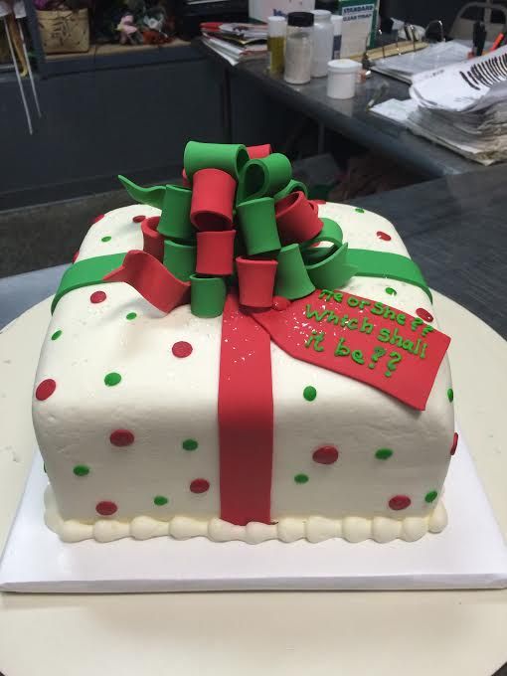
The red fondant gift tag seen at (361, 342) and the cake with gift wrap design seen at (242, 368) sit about 71mm from each other.
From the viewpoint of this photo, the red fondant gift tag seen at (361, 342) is 534mm away.
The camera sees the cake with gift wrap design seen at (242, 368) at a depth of 521mm.
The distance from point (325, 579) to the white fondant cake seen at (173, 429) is 126mm.
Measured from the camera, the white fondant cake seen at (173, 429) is 521mm away.
